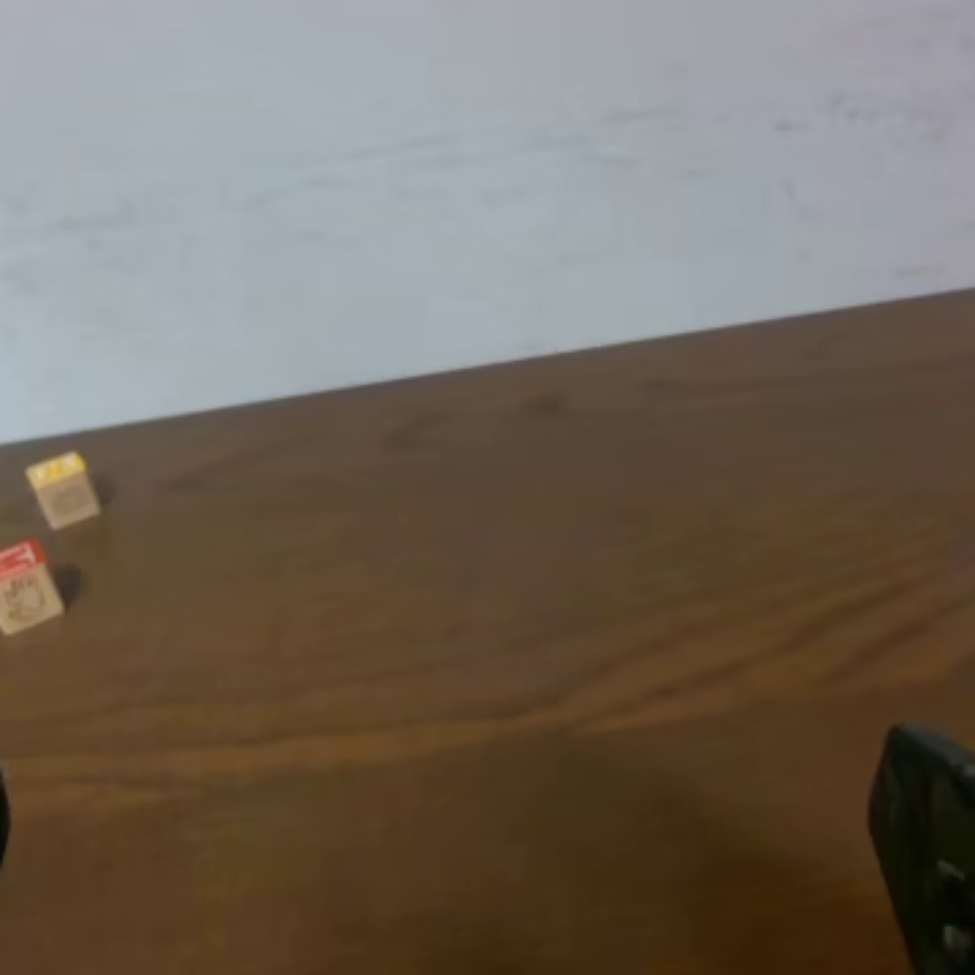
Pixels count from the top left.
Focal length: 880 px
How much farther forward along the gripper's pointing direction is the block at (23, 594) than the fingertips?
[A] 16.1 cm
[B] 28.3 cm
[B] 28.3 cm

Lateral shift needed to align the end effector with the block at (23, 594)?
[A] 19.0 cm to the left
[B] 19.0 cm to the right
[A] 19.0 cm to the left

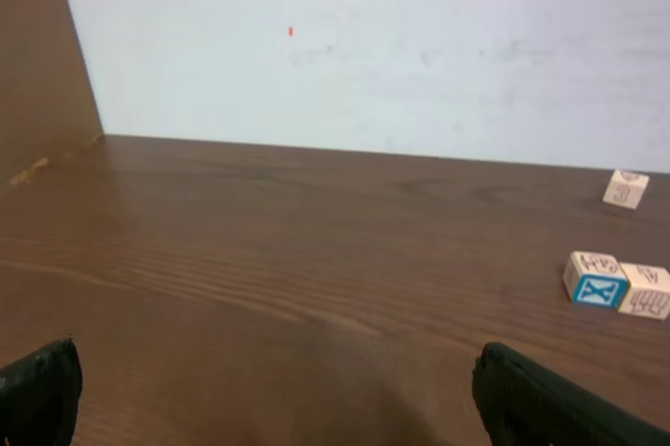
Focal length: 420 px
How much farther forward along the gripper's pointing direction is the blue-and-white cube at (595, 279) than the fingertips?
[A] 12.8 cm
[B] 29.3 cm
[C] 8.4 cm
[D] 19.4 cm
[D] 19.4 cm

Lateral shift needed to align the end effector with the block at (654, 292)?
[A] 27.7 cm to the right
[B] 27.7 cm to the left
[A] 27.7 cm to the right

